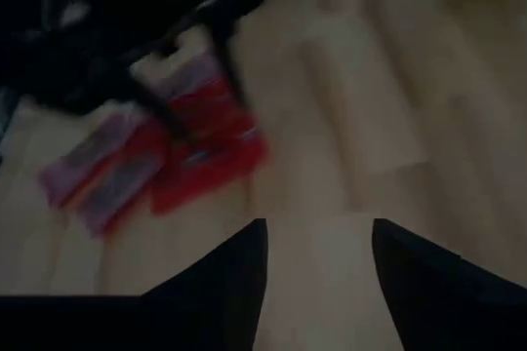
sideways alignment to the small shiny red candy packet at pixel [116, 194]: 177 millimeters left
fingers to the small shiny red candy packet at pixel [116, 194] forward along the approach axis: 175 millimeters
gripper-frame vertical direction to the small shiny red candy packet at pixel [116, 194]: down
